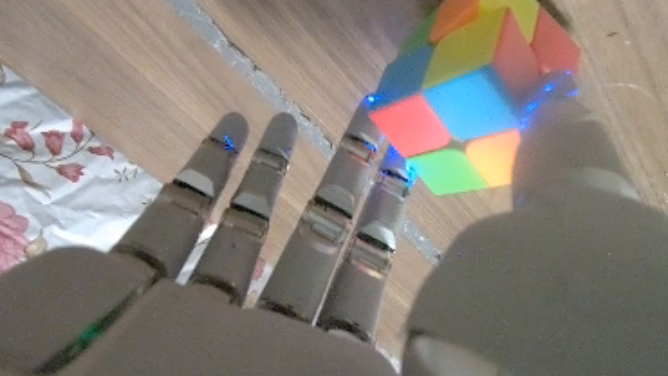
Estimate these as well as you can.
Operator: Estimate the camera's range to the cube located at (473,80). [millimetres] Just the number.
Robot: 112
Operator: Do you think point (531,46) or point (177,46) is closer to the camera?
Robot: point (531,46)
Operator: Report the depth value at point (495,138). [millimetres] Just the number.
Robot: 123
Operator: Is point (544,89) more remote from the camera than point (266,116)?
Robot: No
